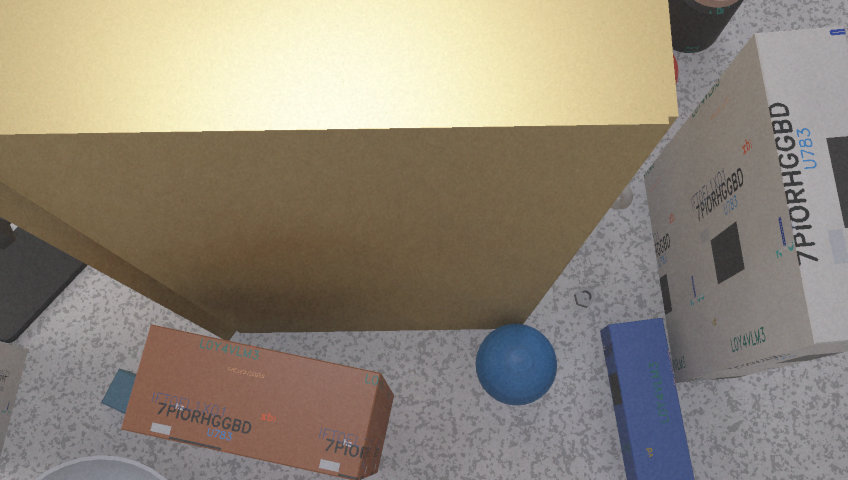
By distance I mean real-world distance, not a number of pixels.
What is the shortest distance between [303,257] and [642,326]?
35.5 centimetres

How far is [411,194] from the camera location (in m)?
0.357

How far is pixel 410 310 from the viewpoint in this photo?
0.650 m

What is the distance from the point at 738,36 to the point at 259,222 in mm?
594

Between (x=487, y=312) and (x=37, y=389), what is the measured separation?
0.395 m

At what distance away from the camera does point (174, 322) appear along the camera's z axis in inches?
29.90

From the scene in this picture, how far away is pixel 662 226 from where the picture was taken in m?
0.743

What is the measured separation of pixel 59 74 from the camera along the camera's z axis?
289 millimetres

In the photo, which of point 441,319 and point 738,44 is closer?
point 441,319

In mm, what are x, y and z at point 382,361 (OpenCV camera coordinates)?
(-36, 105, 751)

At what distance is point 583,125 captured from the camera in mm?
284

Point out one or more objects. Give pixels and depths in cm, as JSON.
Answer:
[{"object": "box", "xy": [758, 212], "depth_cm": 53.8}, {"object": "ball", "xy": [516, 364], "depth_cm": 68.3}]

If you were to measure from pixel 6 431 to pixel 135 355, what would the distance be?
0.400 feet

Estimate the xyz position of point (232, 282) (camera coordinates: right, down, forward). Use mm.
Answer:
(-117, 26, 534)

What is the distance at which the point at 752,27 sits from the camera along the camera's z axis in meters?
0.824

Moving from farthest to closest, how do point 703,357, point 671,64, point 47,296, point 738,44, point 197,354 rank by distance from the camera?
point 738,44, point 47,296, point 703,357, point 197,354, point 671,64

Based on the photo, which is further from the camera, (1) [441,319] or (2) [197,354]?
(1) [441,319]

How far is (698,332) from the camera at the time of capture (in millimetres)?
672
